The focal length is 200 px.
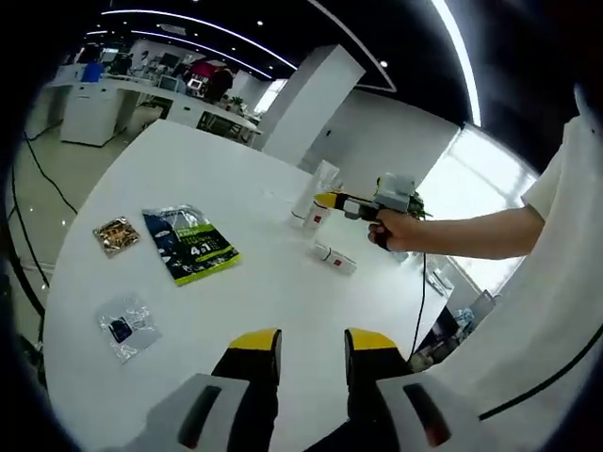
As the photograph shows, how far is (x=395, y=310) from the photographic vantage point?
46.9 centimetres

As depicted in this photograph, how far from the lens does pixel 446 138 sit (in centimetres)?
207.2

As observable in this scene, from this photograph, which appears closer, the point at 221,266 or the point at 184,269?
the point at 184,269

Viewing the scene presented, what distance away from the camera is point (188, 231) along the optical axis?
275 millimetres

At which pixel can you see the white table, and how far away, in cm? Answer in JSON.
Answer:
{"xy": [188, 311], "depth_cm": 18.4}

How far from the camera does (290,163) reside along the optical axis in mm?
2951

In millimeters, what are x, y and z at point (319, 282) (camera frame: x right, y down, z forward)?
(18, 85, 383)

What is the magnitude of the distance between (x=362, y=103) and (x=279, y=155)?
1.996 m

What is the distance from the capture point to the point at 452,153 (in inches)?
80.31

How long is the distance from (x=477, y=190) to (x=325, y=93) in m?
2.471

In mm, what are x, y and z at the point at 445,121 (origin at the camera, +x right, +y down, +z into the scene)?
(1999, -1758, 2056)

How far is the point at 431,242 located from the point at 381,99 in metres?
3.708

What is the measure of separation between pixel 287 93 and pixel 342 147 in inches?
53.77

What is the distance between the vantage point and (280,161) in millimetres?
1144

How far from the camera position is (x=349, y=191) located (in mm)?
3102

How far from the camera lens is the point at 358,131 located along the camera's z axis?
3052 mm

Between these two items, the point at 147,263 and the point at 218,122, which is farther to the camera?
the point at 218,122
